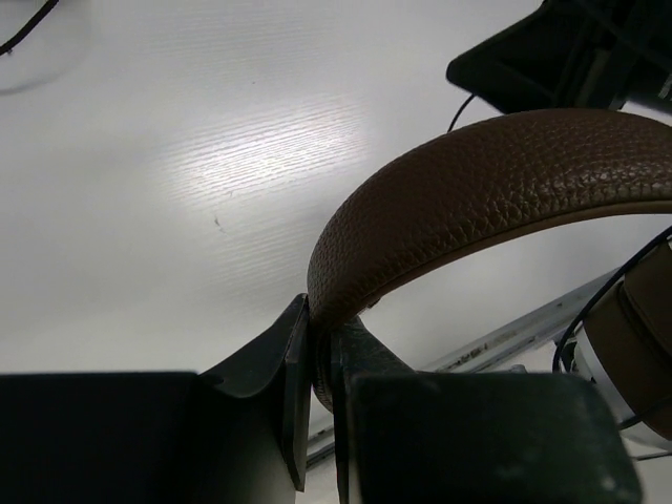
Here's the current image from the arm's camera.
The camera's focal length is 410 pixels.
[INFO] line length the brown headband located at (473,189) to the spot at pixel (479,260): 37 centimeters.
[INFO] camera range to the spot at pixel (286,33): 39 centimeters.
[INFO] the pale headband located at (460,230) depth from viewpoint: No pale headband visible.
[INFO] distant one of the spot at pixel (582,65), the spot at pixel (0,165): The spot at pixel (0,165).
